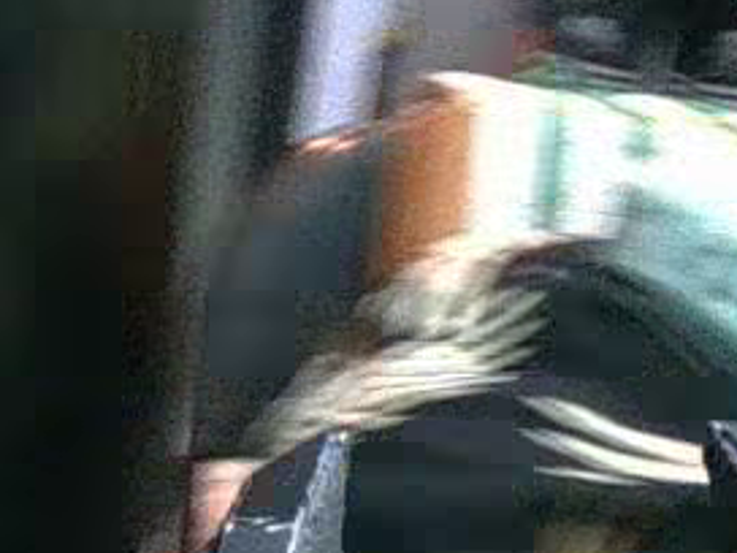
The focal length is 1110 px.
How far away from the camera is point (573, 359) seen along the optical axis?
1.119ft

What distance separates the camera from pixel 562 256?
1.219 feet

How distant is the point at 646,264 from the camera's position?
34.9cm

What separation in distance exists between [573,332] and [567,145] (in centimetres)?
13.3

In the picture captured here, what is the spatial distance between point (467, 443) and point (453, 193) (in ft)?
0.526

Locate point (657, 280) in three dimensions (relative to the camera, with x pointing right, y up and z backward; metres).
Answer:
(0.090, -0.001, -0.344)

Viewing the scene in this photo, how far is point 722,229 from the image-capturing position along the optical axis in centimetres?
34.6

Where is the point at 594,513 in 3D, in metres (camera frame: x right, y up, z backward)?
(0.061, -0.064, -0.295)

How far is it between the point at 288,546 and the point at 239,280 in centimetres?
46.5

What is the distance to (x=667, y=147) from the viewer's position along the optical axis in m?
0.460

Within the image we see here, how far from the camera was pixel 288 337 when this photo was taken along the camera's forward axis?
1.816 ft

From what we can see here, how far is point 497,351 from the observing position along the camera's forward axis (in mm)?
346

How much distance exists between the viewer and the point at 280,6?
39.18 inches

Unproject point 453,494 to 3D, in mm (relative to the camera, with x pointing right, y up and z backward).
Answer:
(24, -61, -307)

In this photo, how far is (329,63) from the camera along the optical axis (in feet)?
3.542
